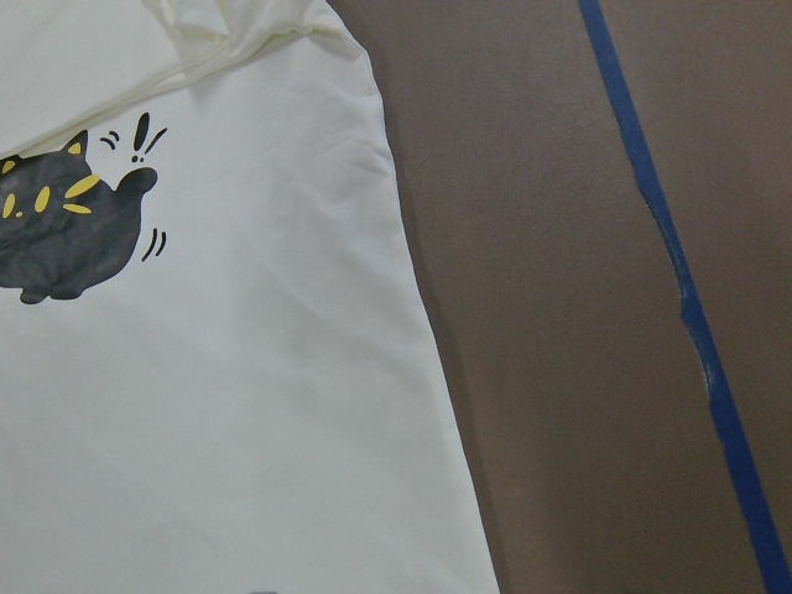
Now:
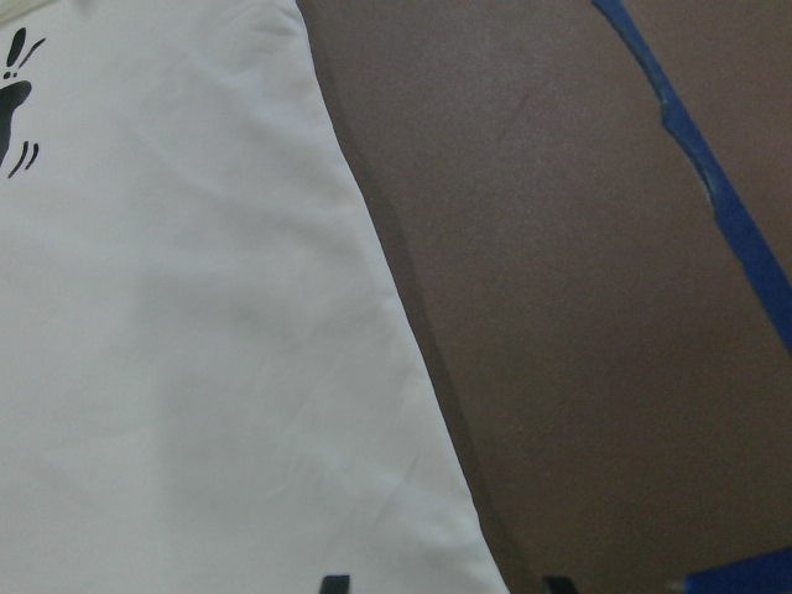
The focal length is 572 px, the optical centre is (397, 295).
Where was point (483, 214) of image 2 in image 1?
[528, 370]
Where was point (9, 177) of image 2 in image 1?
[142, 260]
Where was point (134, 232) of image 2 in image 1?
[248, 332]
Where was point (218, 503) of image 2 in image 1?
[313, 567]
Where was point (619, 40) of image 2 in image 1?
[656, 232]
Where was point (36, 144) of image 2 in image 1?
[164, 232]
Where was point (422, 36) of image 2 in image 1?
[493, 196]
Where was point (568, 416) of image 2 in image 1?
[576, 546]
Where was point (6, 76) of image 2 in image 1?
[134, 159]
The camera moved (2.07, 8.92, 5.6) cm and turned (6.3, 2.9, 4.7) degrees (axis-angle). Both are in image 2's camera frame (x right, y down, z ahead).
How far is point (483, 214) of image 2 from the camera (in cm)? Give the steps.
In image 1: (528, 370)
Lens distortion: small
Corrected for the turn = (528, 370) rotated by (-6.3, -2.9, -4.7) degrees = (508, 424)
Shift in y = 424 - 214 = 210 px
Pixels from centre = 424 - 295 = 129 px
Depth = (focal length * move down - pixels from centre * move ahead) / shift = (572 * 8.92 - 129 * 5.6) / 210 = (5102.24 - 722.4) / 210 = 4379.84 / 210 = 20.9 cm
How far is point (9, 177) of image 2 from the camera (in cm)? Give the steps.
In image 1: (142, 260)
Lens distortion: small
Corrected for the turn = (142, 260) rotated by (-6.3, -2.9, -4.7) degrees = (107, 346)
Shift in y = 346 - 177 = 169 px
Pixels from centre = 346 - 295 = 51 px
Depth = (focal length * move down - pixels from centre * move ahead) / shift = (572 * 8.92 - 51 * 5.6) / 169 = (5102.24 - 285.6) / 169 = 4816.64 / 169 = 28.5 cm
